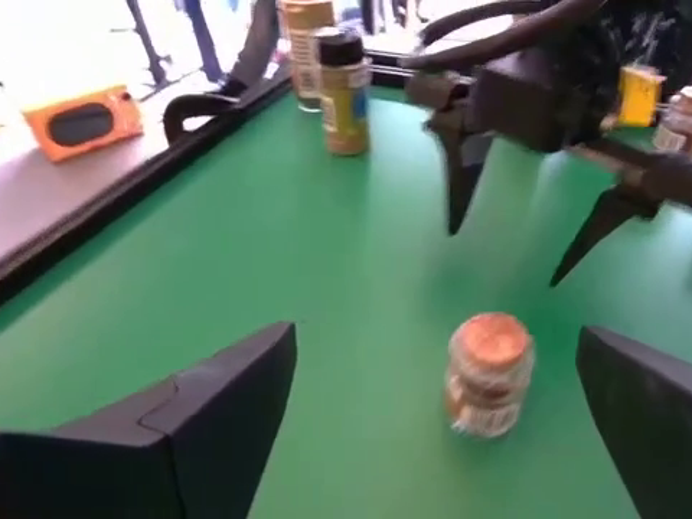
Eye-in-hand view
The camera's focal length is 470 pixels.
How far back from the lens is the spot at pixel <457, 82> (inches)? 10.5 in.
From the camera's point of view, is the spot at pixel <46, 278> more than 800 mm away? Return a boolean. False
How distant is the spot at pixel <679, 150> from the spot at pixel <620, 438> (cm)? 41.4 cm.
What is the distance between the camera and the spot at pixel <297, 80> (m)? 0.503 m.
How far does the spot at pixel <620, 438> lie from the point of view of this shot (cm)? 8.4 cm.
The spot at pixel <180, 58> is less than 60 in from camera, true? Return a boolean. False
